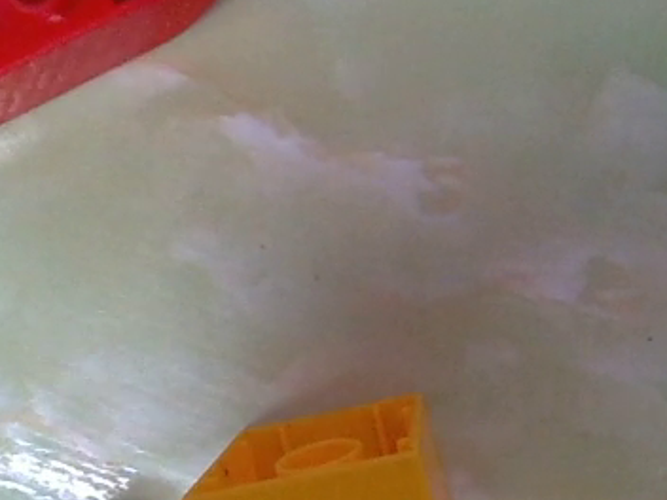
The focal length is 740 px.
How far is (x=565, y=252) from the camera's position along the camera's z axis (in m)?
0.116

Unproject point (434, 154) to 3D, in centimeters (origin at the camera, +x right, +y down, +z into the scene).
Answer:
(1.6, -1.5, 11.8)

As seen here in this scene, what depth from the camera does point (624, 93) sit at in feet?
0.374

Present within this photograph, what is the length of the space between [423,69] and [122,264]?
0.196 ft

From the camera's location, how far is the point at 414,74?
118 millimetres

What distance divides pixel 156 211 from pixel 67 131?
0.068 ft

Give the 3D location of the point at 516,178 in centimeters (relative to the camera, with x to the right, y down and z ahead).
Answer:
(2.9, -1.1, 11.7)

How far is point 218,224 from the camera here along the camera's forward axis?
0.124m

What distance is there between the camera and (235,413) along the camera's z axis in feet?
0.410

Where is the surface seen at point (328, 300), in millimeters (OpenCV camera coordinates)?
(-1, 8, 122)

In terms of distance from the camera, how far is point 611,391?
0.382 ft

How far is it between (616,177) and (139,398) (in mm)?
87

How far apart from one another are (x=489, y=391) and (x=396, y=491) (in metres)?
0.035

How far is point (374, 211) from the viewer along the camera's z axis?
120 millimetres

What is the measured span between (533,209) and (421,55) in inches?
1.19

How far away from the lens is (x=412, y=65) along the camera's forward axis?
0.118 metres

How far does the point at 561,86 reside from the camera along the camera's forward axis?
0.115m
